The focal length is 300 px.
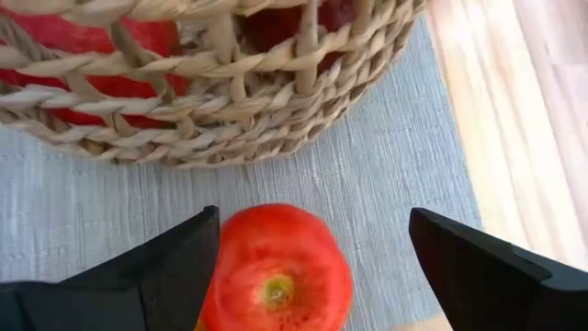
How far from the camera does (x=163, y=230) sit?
0.574 feet

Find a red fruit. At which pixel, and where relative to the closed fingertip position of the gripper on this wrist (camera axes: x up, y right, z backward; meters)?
(275, 275), offset (-0.026, -0.017, -0.013)

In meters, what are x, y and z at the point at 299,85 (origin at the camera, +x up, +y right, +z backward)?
(0.031, 0.003, -0.114)

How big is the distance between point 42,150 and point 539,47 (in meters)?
0.401

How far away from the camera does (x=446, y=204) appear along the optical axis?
0.216 meters

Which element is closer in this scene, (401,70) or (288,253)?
(288,253)

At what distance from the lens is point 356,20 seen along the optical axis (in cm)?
10.5

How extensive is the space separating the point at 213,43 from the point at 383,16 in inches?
2.62

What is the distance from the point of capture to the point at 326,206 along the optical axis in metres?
0.198

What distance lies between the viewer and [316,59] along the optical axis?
0.102 m

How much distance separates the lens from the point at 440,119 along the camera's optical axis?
23.0 cm

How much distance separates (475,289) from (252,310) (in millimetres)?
82

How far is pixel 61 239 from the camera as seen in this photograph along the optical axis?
0.535ft

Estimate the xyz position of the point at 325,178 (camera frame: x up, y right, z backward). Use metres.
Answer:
(-0.008, 0.023, -0.202)

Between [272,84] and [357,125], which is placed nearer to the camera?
[272,84]

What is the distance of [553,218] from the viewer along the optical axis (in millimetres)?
232

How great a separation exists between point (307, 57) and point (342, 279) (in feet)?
0.302

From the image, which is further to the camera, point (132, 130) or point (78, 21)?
point (132, 130)
